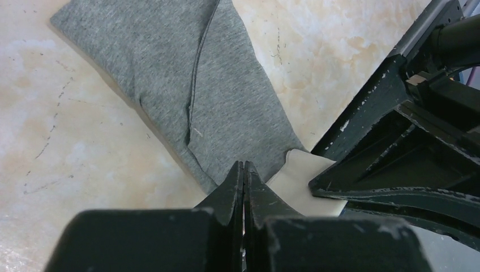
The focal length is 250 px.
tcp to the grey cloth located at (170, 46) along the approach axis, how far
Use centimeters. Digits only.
7.5

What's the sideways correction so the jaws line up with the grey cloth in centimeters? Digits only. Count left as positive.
+5.1

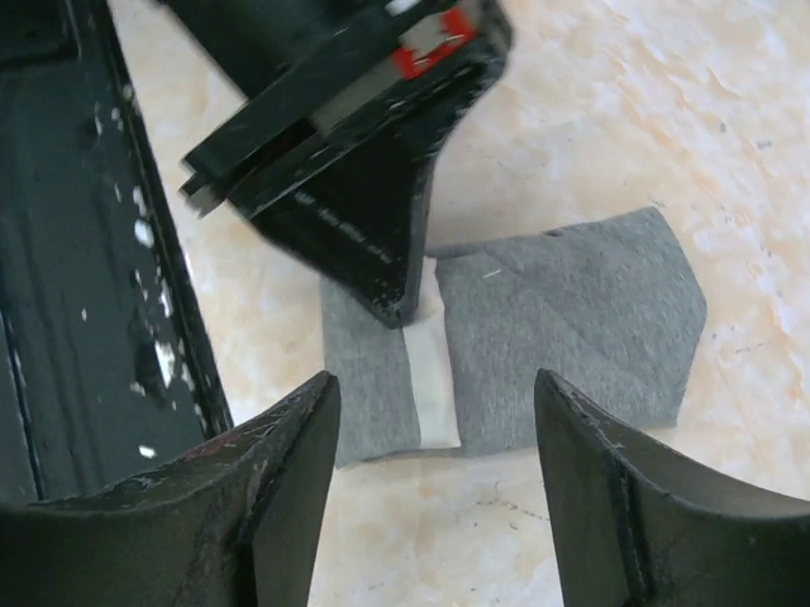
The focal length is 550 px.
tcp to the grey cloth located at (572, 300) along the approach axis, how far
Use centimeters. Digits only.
8.4

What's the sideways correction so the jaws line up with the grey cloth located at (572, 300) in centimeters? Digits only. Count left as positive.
-5.9

